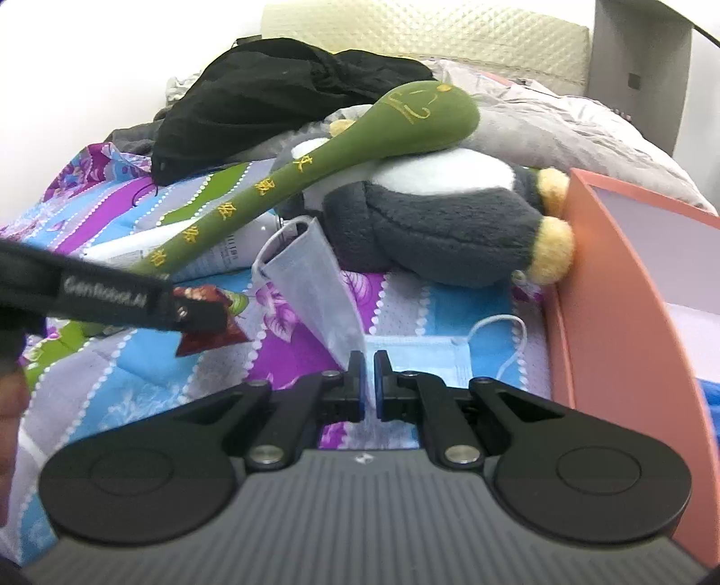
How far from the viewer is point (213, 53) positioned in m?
1.51

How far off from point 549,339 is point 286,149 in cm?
32.0

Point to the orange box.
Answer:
(630,315)

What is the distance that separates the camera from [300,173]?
26.5 centimetres

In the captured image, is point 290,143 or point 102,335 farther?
point 290,143

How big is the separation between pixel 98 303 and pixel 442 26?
1862 millimetres

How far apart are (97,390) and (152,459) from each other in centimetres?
22.7

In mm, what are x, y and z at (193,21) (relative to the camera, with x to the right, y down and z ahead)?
(-980, -1457, 1278)

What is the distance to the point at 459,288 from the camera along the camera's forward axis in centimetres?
28.3

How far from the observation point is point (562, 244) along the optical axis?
0.20 metres

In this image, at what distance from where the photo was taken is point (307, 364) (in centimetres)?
22.7

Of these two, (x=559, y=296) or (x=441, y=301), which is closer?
(x=559, y=296)

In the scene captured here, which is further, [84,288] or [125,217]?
[125,217]

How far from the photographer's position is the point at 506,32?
126.8 cm

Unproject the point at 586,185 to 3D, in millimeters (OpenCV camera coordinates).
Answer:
(167, -70, 207)

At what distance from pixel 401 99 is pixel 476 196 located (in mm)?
126

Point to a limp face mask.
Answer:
(315, 275)

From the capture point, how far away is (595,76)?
1.27 m

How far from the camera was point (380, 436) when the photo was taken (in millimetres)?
181
